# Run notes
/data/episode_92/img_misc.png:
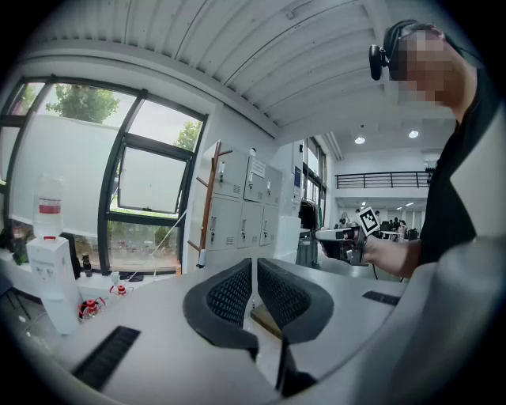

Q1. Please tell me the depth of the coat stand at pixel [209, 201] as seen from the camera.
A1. 0.71 m

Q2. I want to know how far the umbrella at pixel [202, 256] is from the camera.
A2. 0.64 m

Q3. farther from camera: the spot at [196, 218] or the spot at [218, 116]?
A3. the spot at [218, 116]

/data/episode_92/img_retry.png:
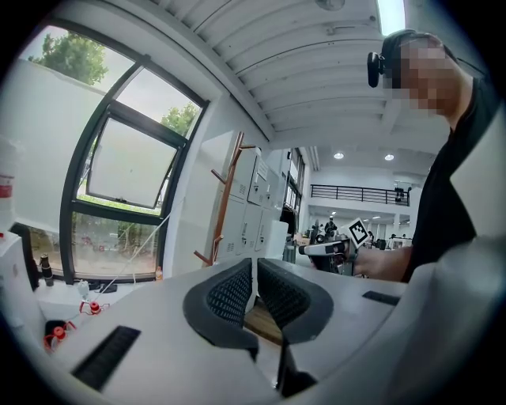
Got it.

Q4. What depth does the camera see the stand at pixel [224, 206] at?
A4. 0.58 m

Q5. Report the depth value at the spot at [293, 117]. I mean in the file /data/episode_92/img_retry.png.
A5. 1.72 m

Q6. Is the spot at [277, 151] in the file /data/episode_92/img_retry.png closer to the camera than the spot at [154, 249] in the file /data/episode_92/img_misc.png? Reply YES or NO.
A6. NO

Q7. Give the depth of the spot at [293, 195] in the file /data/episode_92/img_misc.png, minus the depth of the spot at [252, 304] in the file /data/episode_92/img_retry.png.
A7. 0.57 m

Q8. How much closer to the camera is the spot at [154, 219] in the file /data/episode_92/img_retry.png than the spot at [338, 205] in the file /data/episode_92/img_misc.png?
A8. 4.91 m

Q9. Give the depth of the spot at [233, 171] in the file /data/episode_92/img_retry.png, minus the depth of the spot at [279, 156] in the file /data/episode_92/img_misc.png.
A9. -1.72 m

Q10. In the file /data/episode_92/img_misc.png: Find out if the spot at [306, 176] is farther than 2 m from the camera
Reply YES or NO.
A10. YES

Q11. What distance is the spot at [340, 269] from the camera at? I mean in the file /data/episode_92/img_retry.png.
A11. 0.24 m

